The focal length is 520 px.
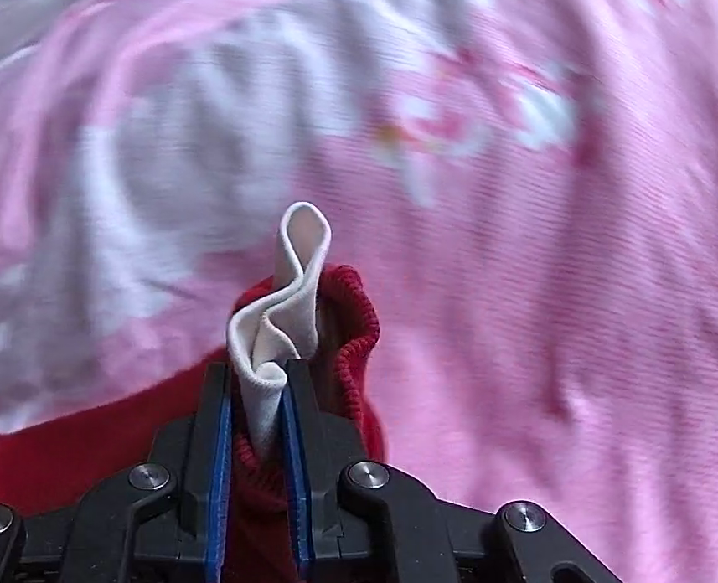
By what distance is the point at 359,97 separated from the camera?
26.8 centimetres

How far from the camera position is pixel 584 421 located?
20.4 centimetres

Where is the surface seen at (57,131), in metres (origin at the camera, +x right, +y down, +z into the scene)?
(-0.217, -0.115, 0.317)

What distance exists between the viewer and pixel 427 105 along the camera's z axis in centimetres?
25.9

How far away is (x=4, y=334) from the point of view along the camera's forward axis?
0.306 m

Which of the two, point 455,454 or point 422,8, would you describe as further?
point 422,8

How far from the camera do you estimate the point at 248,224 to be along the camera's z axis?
27.0 cm

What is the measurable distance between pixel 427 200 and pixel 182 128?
0.493ft

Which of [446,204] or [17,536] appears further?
[446,204]

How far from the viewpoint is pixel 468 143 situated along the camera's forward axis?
251 mm

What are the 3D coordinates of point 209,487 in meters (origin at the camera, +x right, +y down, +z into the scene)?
(-0.023, 0.032, 0.077)

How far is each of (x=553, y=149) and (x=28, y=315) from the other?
12.84 inches

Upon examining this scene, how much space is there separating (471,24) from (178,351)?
0.825 ft

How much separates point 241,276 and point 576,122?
0.639 feet

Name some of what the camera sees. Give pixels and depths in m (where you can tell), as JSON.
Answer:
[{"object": "white inner cuff", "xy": [297, 281], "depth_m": 0.122}, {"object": "red ribbed cuff", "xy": [352, 323]}, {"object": "rumpled quilt", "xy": [624, 290], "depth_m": 0.213}, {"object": "sleeve", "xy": [46, 457], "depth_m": 0.243}]

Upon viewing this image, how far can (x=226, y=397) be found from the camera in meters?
0.105

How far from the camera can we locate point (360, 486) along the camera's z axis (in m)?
0.080
